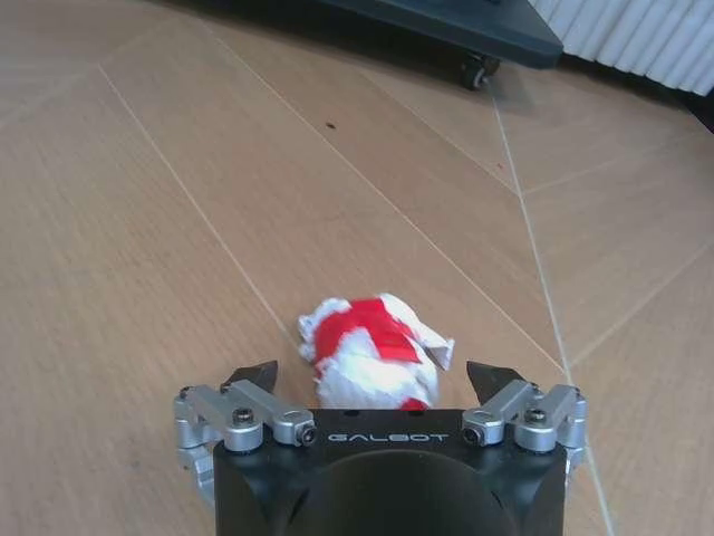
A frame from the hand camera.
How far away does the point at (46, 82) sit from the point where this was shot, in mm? Roughly 349 mm from the viewpoint.
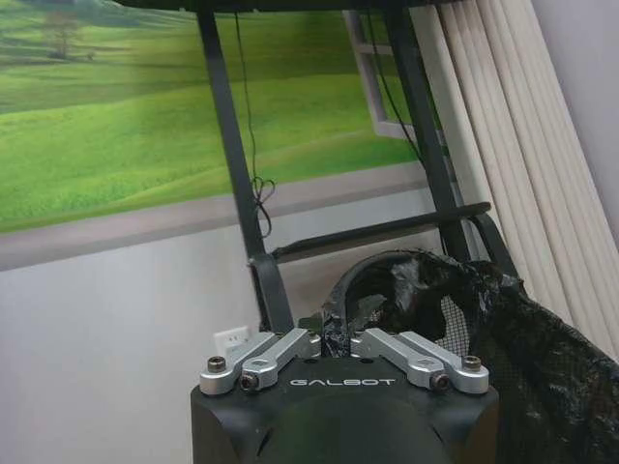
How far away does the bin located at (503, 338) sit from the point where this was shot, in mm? Roughly 297 mm from the viewpoint.
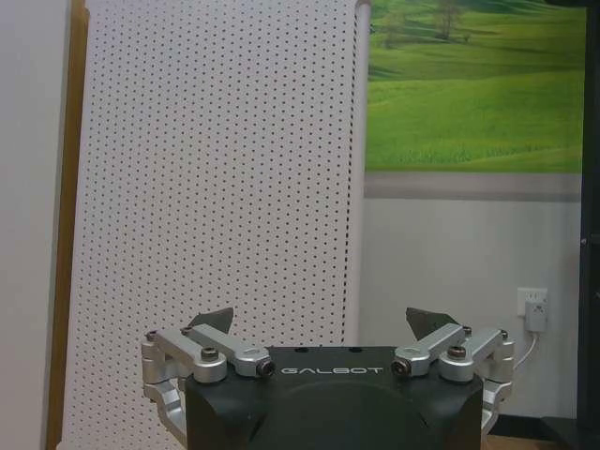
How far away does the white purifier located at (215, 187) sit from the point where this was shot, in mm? Roughly 675 mm from the viewpoint.
